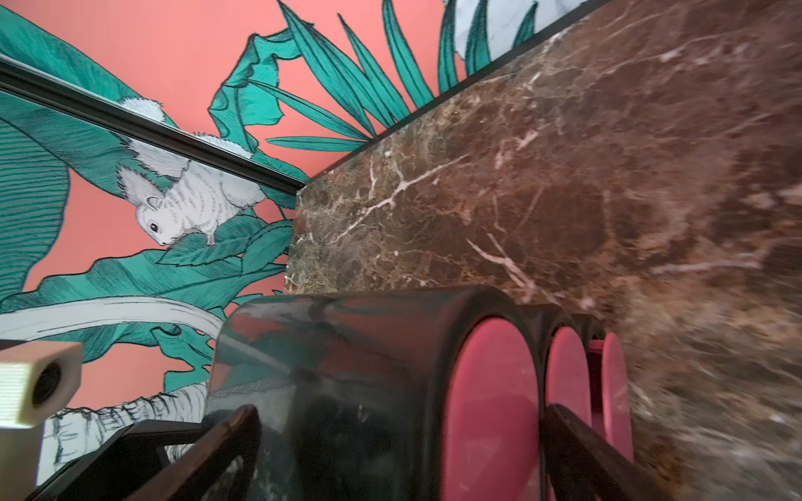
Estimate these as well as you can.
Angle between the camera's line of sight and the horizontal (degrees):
42°
